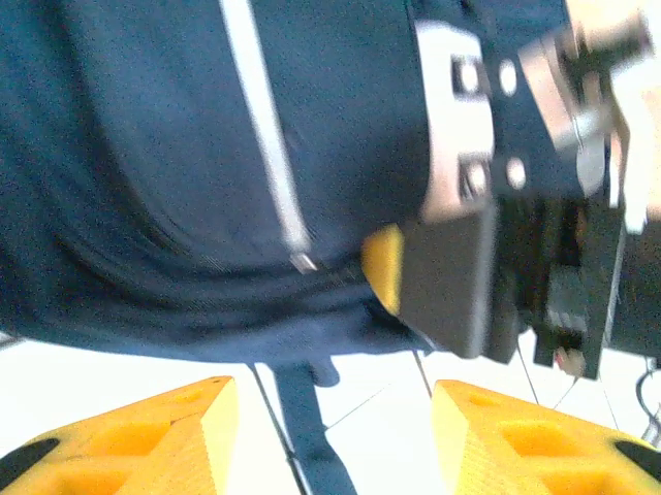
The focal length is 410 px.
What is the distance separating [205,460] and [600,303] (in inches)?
4.62

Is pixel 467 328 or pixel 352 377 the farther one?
pixel 352 377

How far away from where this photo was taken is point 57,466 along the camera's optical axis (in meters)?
0.058

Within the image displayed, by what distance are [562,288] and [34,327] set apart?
17.9 centimetres

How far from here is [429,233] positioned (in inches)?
5.91

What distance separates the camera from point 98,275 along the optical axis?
15.0cm

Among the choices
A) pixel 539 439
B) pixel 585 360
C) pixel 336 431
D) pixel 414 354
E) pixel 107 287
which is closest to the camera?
pixel 539 439

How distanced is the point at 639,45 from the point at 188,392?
0.562 ft

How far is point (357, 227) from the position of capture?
183mm

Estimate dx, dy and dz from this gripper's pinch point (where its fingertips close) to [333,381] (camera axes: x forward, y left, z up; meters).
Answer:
(0.122, -0.001, -0.035)

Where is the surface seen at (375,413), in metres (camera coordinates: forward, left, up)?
(0.230, -0.026, -0.092)

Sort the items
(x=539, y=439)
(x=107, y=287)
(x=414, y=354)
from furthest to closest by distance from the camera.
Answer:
(x=414, y=354), (x=107, y=287), (x=539, y=439)

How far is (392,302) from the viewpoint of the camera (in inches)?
6.44

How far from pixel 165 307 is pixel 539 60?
173 mm

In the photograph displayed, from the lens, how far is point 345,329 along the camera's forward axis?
0.200 meters

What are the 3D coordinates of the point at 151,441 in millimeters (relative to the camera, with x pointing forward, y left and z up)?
(73, 32, -34)

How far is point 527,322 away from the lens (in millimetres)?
142

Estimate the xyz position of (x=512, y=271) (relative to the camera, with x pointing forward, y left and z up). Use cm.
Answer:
(14.2, -6.4, -0.8)

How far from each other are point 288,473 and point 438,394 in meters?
0.140

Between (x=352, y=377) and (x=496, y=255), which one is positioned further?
(x=352, y=377)

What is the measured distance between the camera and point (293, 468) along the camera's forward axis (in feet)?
0.651

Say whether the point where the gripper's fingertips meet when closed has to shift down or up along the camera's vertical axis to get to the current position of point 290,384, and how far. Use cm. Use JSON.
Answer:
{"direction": "down", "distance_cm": 3.3}

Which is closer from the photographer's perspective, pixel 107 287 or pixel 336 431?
pixel 107 287

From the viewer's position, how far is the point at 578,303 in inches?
4.96

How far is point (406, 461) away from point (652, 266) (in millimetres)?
167

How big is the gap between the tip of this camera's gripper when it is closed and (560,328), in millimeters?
86

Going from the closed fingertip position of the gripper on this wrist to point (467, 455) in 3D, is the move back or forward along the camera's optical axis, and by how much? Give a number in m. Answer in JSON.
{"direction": "back", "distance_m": 0.021}
